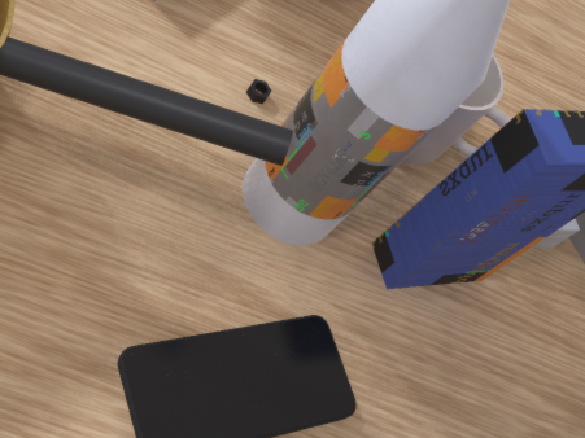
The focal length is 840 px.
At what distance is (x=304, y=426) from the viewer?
0.52 m

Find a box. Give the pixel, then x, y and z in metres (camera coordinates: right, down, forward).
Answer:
(511, 196), at (0.133, -0.014, 0.511)

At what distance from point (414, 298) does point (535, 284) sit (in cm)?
12.6

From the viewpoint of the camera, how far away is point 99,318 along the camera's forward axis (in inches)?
19.95

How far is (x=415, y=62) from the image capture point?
0.45m

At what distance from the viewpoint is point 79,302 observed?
1.661 feet

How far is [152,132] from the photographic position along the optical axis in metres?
0.59

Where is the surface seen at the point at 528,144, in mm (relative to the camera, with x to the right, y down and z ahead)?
(138, -43, 492)

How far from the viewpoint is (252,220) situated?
59.3cm

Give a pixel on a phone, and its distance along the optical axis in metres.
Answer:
(234,388), 0.515 metres

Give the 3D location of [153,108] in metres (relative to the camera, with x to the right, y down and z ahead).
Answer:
(-0.077, -0.061, 0.465)

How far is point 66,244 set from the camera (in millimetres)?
521

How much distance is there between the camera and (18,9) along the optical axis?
592mm
